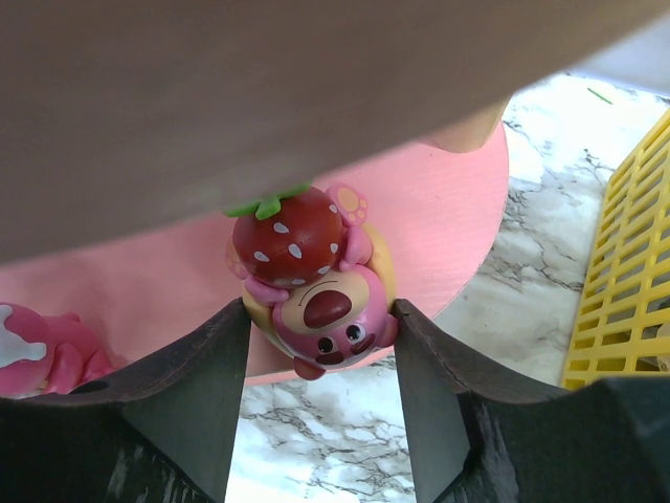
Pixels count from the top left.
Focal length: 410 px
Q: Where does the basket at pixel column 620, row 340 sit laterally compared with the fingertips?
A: right by 7.0 inches
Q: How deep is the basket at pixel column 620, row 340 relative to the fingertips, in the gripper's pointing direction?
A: ~1.4 inches
